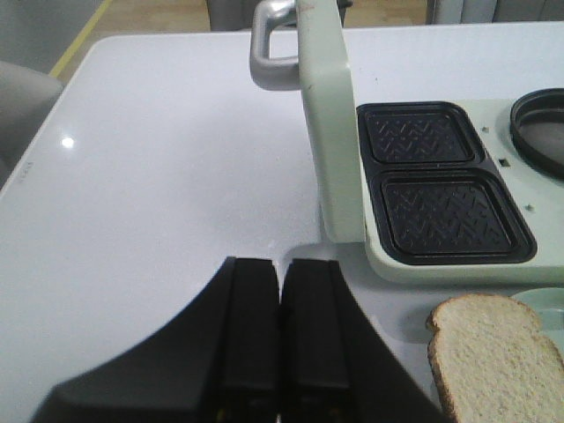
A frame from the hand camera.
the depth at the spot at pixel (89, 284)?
44.8 centimeters
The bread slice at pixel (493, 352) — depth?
35.3 centimeters
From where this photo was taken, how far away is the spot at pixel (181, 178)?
55.9 centimeters
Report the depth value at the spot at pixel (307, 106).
26.8 centimeters
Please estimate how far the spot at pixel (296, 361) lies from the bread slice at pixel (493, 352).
33.8 centimeters
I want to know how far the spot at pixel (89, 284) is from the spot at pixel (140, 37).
57.7 centimeters
